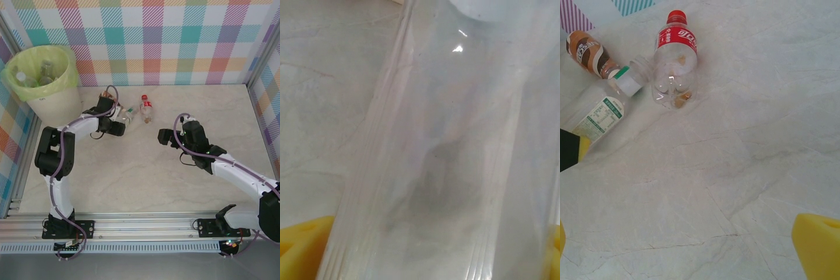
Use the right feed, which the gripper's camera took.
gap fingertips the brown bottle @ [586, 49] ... 397 mm
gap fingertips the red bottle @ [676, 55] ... 247 mm
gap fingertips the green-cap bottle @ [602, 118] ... 261 mm
